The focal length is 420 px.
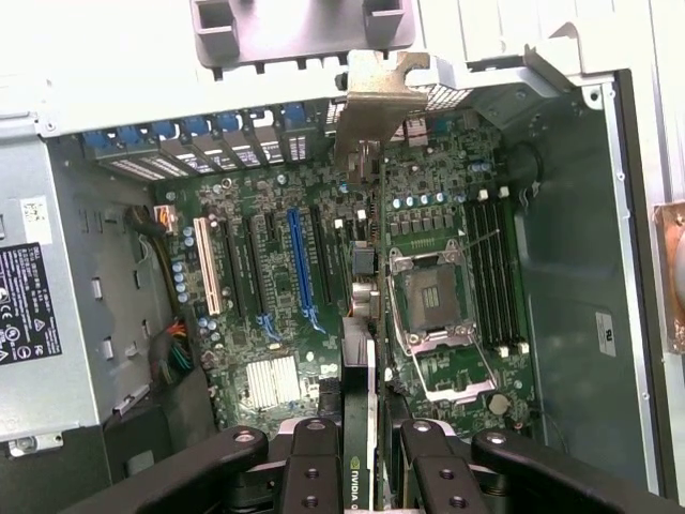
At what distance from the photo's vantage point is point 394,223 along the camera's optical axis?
0.393 m

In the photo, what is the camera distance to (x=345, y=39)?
40.0 cm

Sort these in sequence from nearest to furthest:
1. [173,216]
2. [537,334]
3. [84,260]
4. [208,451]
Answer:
[208,451] < [84,260] < [173,216] < [537,334]

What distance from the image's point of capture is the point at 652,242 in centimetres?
25.6

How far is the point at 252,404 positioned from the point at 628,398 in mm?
297

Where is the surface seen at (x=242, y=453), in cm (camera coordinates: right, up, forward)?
(-2.2, -4.2, 9.2)

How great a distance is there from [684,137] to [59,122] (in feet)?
1.847

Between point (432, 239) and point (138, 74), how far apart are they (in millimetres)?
315

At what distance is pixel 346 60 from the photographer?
1.331 feet

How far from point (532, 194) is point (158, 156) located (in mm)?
304

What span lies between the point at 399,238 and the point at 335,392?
10.76 inches

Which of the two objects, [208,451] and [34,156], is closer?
[208,451]

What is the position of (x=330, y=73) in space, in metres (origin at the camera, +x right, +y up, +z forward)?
(-0.006, 0.106, 0.237)

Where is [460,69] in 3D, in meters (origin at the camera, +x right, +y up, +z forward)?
(0.073, 0.118, 0.257)

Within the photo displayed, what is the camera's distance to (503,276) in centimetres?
40.3

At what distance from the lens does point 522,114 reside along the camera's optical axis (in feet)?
1.004

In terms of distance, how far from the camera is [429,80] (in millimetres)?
242

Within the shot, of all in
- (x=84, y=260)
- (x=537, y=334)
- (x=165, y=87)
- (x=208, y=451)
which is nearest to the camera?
(x=208, y=451)

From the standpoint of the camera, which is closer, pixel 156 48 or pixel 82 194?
pixel 82 194

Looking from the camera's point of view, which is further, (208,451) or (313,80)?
(313,80)

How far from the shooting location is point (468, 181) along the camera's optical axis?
397 millimetres

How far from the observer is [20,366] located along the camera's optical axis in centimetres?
23.3

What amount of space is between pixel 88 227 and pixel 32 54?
0.238m
